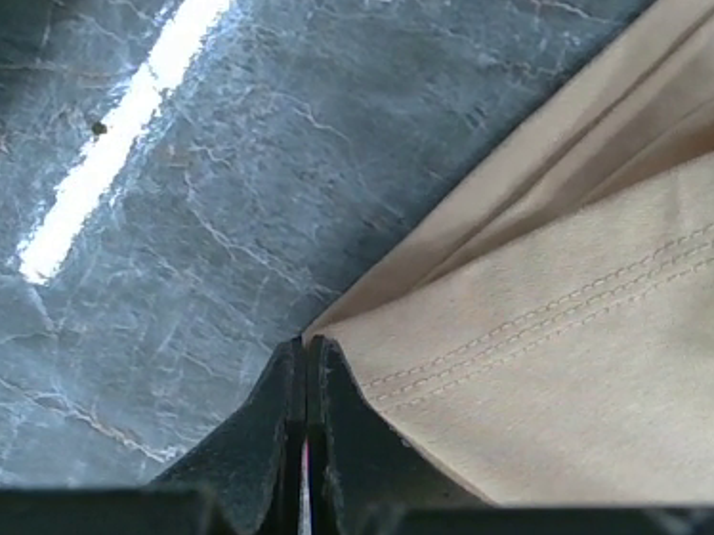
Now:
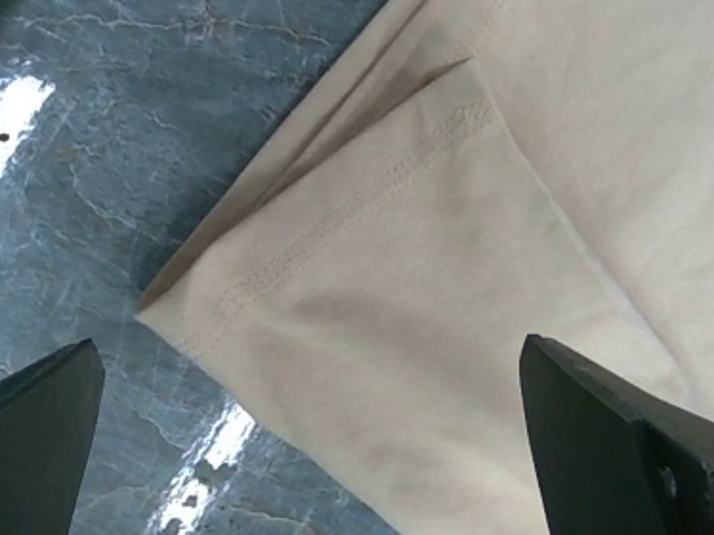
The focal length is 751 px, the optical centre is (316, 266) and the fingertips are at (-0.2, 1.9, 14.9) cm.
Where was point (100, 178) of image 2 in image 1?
[224, 194]
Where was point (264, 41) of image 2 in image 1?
[485, 8]
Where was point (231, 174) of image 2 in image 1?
[414, 205]
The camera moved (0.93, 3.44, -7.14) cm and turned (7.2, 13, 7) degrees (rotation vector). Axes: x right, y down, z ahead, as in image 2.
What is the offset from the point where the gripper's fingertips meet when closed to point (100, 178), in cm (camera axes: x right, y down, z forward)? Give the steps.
Same point in image 1: (224, 194)
Lens distortion: small
Corrected for the turn = (224, 194) rotated by (-7.2, -13, -7) degrees = (41, 311)
Shift in y = 311 - 178 = 133 px
Pixels from centre = 311 - 266 = 45 px
Depth = (focal length × move down - pixels from centre × move ahead) / shift = (751 × 3.44 - 45 × (-7.14)) / 133 = (2583.44 - (-321.3)) / 133 = 2904.74 / 133 = 21.8 cm
Right of the camera = (x - centre x) × depth / focal length = (100 - 316) × 21.8 / 751 = -6.3 cm
Down from the camera = (y - centre y) × depth / focal length = (178 - 266) × 21.8 / 751 = -2.6 cm
From the fingertips = (right, down, depth) - fingertips = (-6.3, -2.6, 21.8) - (-0.2, 1.9, 14.9) = (-6.1, -4.5, 6.9) cm
Would the fingertips close on that exact spot? no
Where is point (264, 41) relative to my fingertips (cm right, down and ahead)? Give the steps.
Same point in image 1: (485, 8)
Lens distortion: small
Corrected for the turn = (485, 8) rotated by (-7.2, -13, -7) degrees = (284, 106)
Shift in y = 106 - 41 = 65 px
Pixels from centre = 106 - 266 = -160 px
Depth = (focal length × move down - pixels from centre × move ahead) / shift = (751 × 3.44 - (-160) × (-7.14)) / 65 = (2583.44 - 1142.4) / 65 = 1441.04 / 65 = 22.2 cm
Right of the camera = (x - centre x) × depth / focal length = (264 - 316) × 22.2 / 751 = -1.5 cm
Down from the camera = (y - centre y) × depth / focal length = (41 - 266) × 22.2 / 751 = -6.7 cm
From the fingertips = (right, down, depth) - fingertips = (-1.5, -6.7, 22.2) - (-0.2, 1.9, 14.9) = (-1.3, -8.6, 7.3) cm
Would the fingertips close on that exact spot? no
